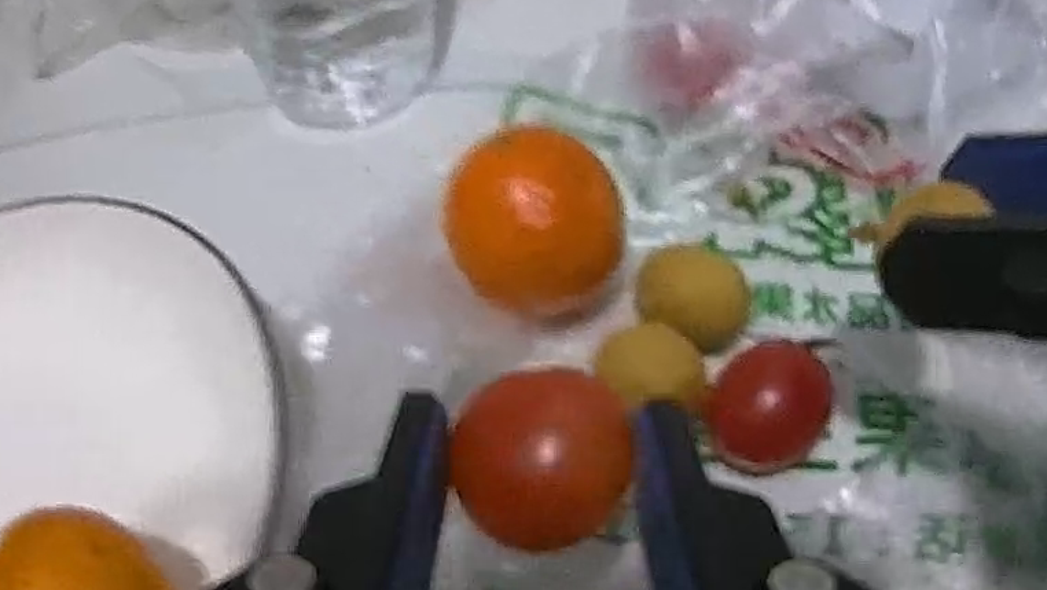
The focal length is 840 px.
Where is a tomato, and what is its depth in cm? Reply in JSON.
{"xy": [543, 439], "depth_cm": 11.2}
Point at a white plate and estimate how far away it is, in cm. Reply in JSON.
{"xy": [62, 352], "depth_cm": 19.9}
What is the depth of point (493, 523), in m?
0.112
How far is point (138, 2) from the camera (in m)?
0.327
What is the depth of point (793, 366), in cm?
16.3
